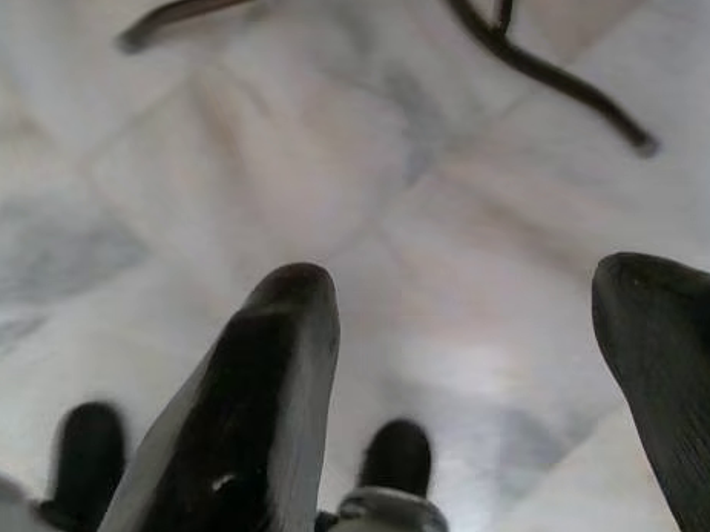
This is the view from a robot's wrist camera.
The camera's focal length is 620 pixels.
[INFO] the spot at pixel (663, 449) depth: 81 mm
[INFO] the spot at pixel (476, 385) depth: 648 mm
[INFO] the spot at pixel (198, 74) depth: 758 mm
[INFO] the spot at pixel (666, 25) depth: 776 mm
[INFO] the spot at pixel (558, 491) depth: 625 mm
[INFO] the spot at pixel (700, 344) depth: 68 mm
